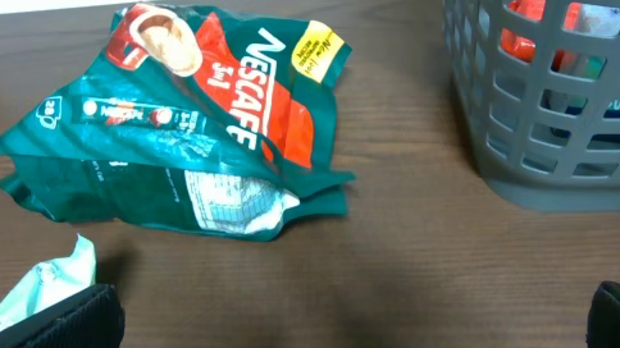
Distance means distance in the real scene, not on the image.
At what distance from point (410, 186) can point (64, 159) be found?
0.735 ft

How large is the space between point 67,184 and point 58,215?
4.1 cm

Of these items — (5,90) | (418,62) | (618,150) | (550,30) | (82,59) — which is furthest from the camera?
(82,59)

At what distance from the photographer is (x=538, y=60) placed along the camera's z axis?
0.191 meters

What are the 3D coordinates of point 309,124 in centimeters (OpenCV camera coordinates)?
(0.0, -3.8, 31.8)

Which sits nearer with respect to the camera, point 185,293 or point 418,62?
point 185,293

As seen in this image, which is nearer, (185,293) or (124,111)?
(124,111)

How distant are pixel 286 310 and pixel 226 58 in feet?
0.622

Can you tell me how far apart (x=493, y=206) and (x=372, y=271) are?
0.099m

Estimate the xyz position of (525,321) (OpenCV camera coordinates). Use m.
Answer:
(0.119, 0.082, 0.228)

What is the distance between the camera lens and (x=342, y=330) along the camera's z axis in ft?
0.769

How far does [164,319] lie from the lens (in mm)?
250

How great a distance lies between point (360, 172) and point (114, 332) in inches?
9.30

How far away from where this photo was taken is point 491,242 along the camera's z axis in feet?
0.866

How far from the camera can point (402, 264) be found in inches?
10.21

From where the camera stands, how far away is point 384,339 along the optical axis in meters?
0.229

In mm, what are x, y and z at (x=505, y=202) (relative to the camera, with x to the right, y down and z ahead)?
(135, 20, 284)

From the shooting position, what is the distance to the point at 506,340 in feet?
0.727

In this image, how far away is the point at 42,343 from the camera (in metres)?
0.077

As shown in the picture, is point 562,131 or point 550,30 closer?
point 550,30

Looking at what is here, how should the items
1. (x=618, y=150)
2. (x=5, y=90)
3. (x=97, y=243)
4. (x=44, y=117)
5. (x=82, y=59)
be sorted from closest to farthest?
1. (x=618, y=150)
2. (x=44, y=117)
3. (x=97, y=243)
4. (x=5, y=90)
5. (x=82, y=59)

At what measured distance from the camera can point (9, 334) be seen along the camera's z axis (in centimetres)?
7.6

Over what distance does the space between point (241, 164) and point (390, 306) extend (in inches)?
4.67
